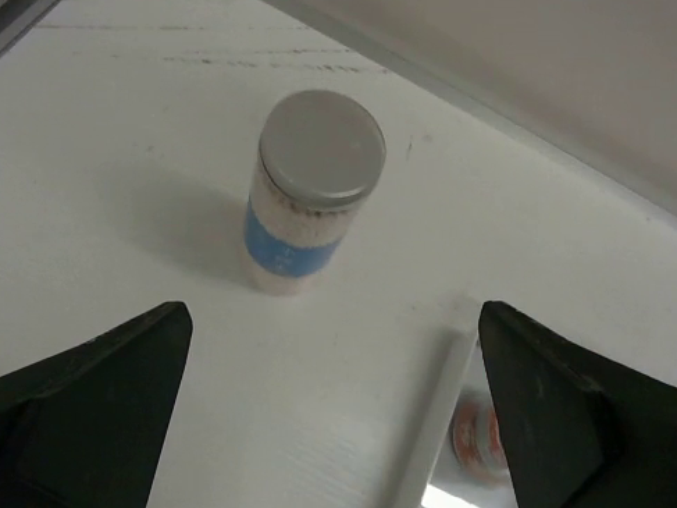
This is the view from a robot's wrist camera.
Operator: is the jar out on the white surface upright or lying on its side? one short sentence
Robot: It's standing upright.
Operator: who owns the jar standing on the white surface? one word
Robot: Unknown
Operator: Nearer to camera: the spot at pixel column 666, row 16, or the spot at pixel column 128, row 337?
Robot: The spot at pixel column 128, row 337 is closest.
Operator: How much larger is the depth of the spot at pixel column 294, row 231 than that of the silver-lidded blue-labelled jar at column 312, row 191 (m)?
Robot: 0.037 m, approximately.
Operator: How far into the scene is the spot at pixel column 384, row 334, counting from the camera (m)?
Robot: 0.379 m from the camera.
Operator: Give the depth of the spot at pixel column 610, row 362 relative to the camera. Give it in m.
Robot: It's 0.096 m away.
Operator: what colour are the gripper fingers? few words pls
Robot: Black or very dark grey
